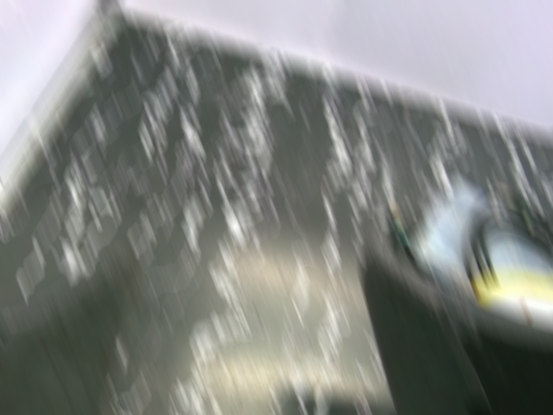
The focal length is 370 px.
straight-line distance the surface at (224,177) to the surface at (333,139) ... 0.19 m
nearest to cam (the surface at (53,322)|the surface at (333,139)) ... The surface at (53,322)
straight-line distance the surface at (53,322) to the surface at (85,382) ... 0.03 m
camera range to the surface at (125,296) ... 0.13 m
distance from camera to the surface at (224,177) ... 0.49 m
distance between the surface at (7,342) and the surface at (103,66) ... 0.57 m
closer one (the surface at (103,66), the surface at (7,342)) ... The surface at (7,342)
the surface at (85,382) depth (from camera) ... 0.10 m
